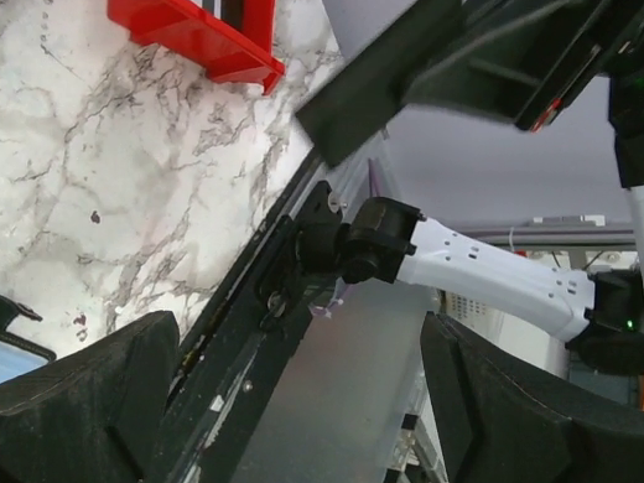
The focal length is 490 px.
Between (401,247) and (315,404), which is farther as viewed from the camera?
(315,404)

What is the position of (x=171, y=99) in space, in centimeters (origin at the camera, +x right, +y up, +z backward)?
(-13.5, 12.7, -44.0)

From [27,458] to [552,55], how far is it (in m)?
0.255

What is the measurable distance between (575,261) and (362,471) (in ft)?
1.579

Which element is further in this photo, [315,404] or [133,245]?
[315,404]

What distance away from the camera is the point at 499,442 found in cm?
8.7

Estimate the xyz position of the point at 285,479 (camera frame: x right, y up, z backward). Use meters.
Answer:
(-0.045, -0.293, -0.582)

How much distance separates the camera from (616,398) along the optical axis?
7.098 ft

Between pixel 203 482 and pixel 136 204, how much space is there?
0.276 m

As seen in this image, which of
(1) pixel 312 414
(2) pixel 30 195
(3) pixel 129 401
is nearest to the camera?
(3) pixel 129 401

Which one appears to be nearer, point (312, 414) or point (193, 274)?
point (193, 274)

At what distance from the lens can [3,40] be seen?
0.321 metres

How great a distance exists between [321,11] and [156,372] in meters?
0.630

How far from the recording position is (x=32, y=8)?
13.29 inches

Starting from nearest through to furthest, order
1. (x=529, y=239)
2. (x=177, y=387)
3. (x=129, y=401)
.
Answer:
(x=129, y=401) → (x=177, y=387) → (x=529, y=239)

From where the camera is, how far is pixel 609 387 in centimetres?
219.9

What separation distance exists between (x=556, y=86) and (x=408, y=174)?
2.011 feet

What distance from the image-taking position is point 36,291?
335mm

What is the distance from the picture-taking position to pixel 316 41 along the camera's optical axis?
2.125 feet

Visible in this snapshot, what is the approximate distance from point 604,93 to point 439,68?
0.538 metres

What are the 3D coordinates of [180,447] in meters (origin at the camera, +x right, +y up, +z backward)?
(-0.133, -0.194, -0.445)

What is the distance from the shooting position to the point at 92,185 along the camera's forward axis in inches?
14.68

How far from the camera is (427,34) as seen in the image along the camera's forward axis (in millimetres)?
207
